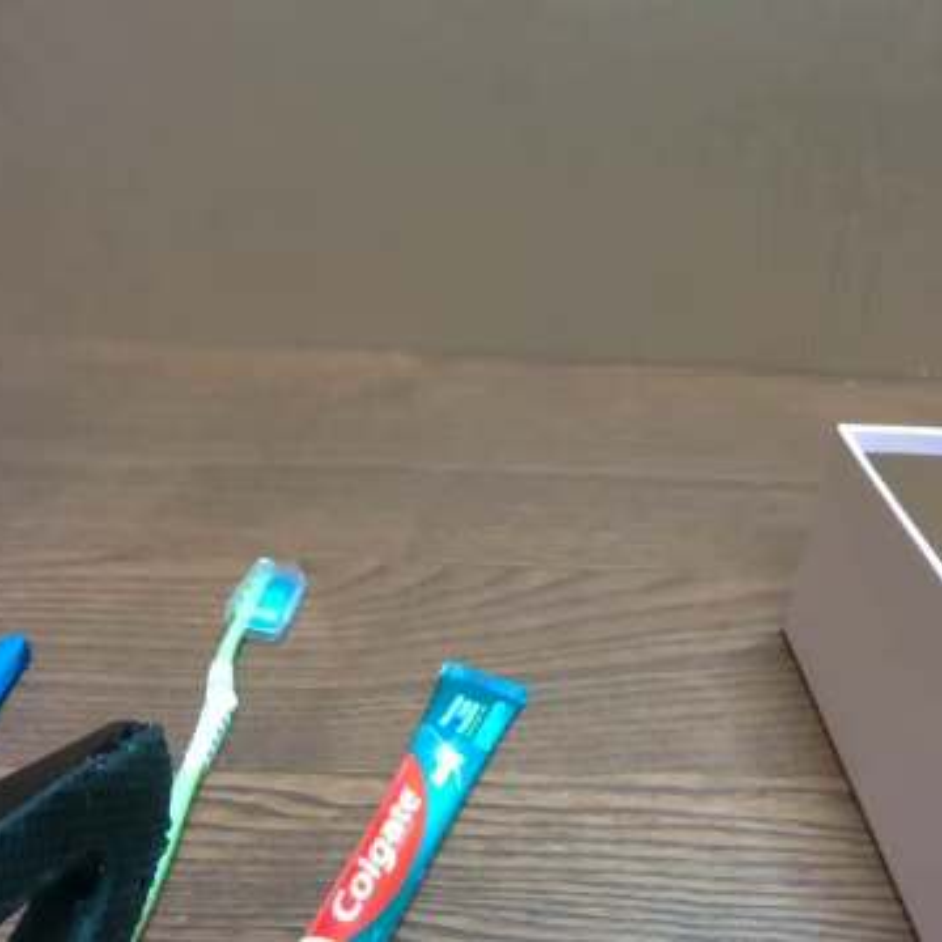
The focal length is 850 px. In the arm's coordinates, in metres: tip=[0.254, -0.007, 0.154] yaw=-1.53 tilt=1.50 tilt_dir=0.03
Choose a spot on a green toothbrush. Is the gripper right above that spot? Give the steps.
Green toothbrush: at (262, 605)
Spot straight below the gripper: below the picture
Offset right in the picture ≈ -0.112 m
Offset up in the picture ≈ 0.211 m
Picture right, in the arm's axes = (cos(yaw), sin(yaw)) = (cos(-1.53), sin(-1.53)) = (0.041, -0.999)
Picture up, in the arm's axes = (-sin(yaw), cos(yaw)) = (0.999, 0.041)
Move = offset right × picture right + offset up × picture up = -0.112 × (0.041, -0.999) + 0.211 × (0.999, 0.041) = (0.206, 0.121) m
New position = tip + move = (0.254, -0.007) + (0.206, 0.121) = (0.460, 0.114) m
Length of the move = √(0.206² + 0.121²) = 0.239 m
Lined up (within 0.02 m)? 0.239 ≥ 0.02, so no
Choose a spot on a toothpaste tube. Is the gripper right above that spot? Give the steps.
Toothpaste tube: at (477, 702)
Spot straight below the gripper: below the picture
Offset right in the picture ≈ -0.019 m
Offset up in the picture ≈ 0.164 m
Picture right, in the arm's axes = (cos(yaw), sin(yaw)) = (cos(-1.53), sin(-1.53)) = (0.041, -0.999)
Picture up, in the arm's axes = (-sin(yaw), cos(yaw)) = (0.999, 0.041)
Move = offset right × picture right + offset up × picture up = -0.019 × (0.041, -0.999) + 0.164 × (0.999, 0.041) = (0.163, 0.026) m
New position = tip + move = (0.254, -0.007) + (0.163, 0.026) = (0.417, 0.019) m
Length of the move = √(0.163² + 0.026²) = 0.165 m
Lined up (within 0.02 m)? 0.165 ≥ 0.02, so no
